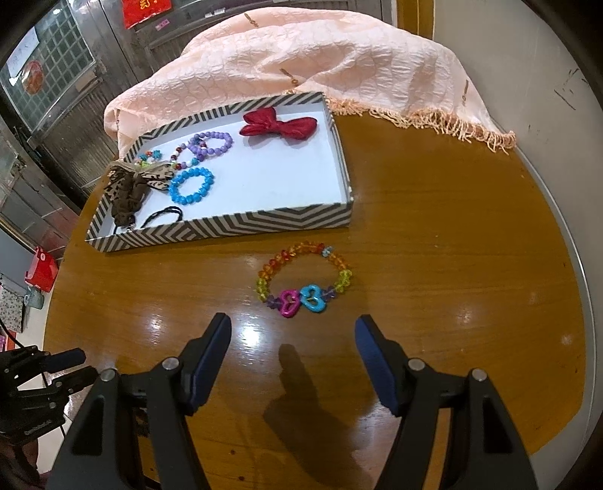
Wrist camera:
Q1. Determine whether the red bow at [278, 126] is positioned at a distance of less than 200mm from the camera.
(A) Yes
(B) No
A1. (B)

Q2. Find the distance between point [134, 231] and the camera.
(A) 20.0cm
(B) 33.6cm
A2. (A)

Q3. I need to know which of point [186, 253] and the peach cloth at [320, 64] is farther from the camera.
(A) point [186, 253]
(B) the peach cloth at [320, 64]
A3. (B)

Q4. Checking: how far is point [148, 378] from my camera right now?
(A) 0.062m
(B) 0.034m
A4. (A)

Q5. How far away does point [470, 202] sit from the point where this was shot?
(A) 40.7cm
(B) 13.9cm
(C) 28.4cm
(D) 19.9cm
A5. (D)

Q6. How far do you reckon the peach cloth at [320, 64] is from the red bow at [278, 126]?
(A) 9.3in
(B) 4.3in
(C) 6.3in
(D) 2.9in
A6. (C)

